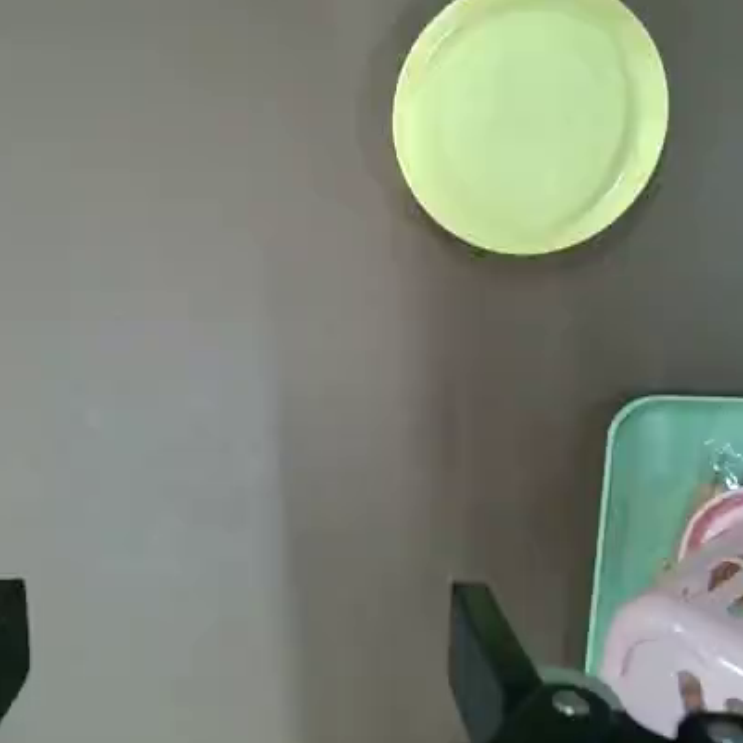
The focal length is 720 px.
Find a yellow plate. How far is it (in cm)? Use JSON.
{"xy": [530, 99], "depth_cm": 50.0}
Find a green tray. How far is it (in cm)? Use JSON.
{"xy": [671, 443], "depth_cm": 52.9}
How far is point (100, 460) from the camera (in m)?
0.56
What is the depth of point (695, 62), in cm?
49.4
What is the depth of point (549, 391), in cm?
53.3
